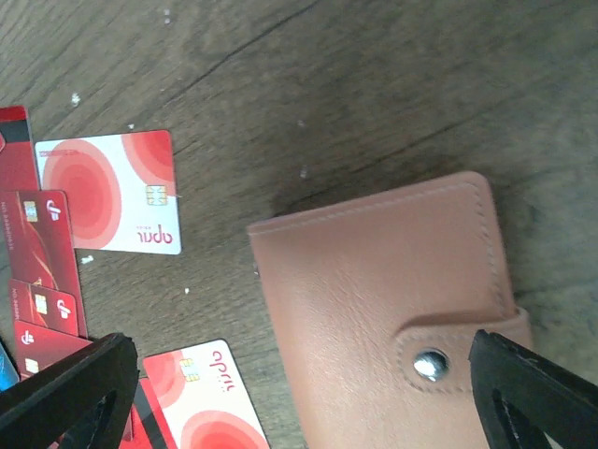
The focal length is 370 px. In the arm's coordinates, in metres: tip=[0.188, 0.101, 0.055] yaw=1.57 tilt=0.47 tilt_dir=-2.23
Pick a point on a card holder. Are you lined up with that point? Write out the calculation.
Card holder: pixel (383, 282)
Spot straight below the gripper: (334, 316)
Error right in the picture ≈ 0.015 m
Error up in the picture ≈ 0.013 m
Picture right, in the arm's axes = (cos(yaw), sin(yaw)) = (cos(1.57), sin(1.57)) = (0.001, 1.000)
Picture up, in the arm's axes = (-sin(yaw), cos(yaw)) = (-1.000, 0.001)
Move = error right · picture right + error up · picture up = 0.015 · (0.001, 1.000) + 0.013 · (-1.000, 0.001) = (-0.013, 0.015) m
Target = tip + move = (0.188, 0.101) + (-0.013, 0.015) = (0.175, 0.116) m
Distance to move = √((-0.013)² + 0.015²) = 0.01985 m
Lined up (within 0.02 m)? 0.01985 < 0.02, so yes
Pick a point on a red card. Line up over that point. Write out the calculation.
Red card: pixel (47, 308)
Spot straight below the gripper: (334, 316)
Error right in the picture ≈ -0.169 m
Error up in the picture ≈ -0.029 m, after correcting for the viewing angle (in raw pixels, the point is above the landing spot)
Picture right, in the arm's axes = (cos(yaw), sin(yaw)) = (cos(1.57), sin(1.57)) = (0.001, 1.000)
Picture up, in the arm's axes = (-sin(yaw), cos(yaw)) = (-1.000, 0.001)
Move = error right · picture right + error up · picture up = -0.169 · (0.001, 1.000) + (-0.029) · (-1.000, 0.001) = (0.029, -0.169) m
Target = tip + move = (0.188, 0.101) + (0.029, -0.169) = (0.217, -0.068) m
Distance to move = √(0.029² + (-0.169)²) = 0.171 m
Lined up to begin with (within 0.02 m)? 0.171 ≥ 0.02, so no
